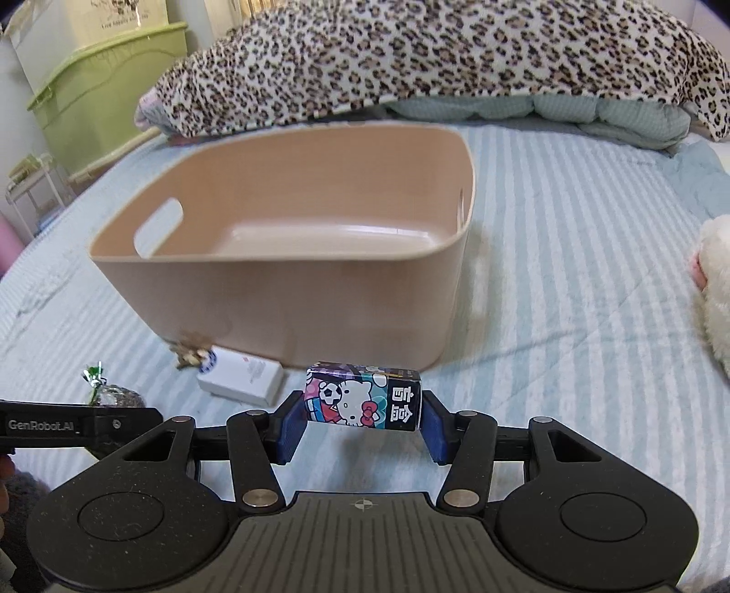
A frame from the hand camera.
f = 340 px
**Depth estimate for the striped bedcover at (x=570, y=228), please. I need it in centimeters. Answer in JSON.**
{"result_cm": 30.6}

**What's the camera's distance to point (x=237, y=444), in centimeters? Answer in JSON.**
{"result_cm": 7.7}

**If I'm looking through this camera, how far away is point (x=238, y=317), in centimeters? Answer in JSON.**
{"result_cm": 20.1}

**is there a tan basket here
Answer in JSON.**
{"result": true}

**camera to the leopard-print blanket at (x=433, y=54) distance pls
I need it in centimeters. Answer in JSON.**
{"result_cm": 46.4}

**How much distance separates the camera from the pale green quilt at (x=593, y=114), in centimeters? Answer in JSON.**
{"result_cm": 47.3}

